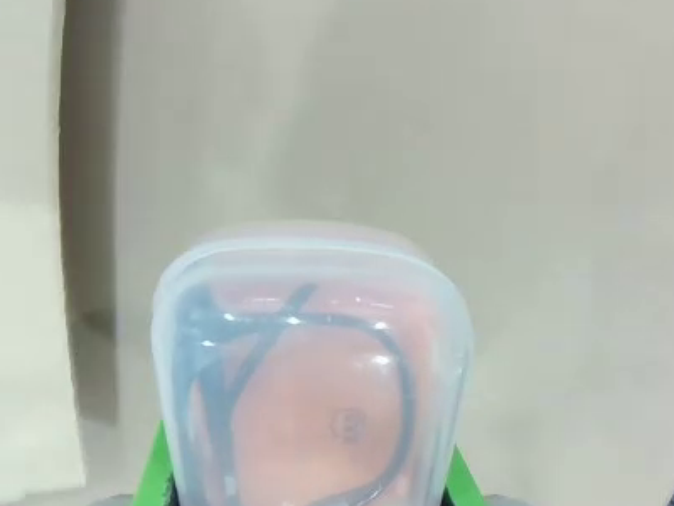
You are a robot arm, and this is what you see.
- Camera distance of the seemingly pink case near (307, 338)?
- 107 mm
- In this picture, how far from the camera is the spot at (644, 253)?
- 248 mm
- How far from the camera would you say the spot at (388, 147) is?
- 230 mm
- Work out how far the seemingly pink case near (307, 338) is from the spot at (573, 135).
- 168 mm
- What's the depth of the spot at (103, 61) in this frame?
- 214 mm
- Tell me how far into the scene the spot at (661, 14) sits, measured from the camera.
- 207 mm
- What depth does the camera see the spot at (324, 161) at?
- 231 mm
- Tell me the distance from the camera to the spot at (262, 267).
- 105 mm
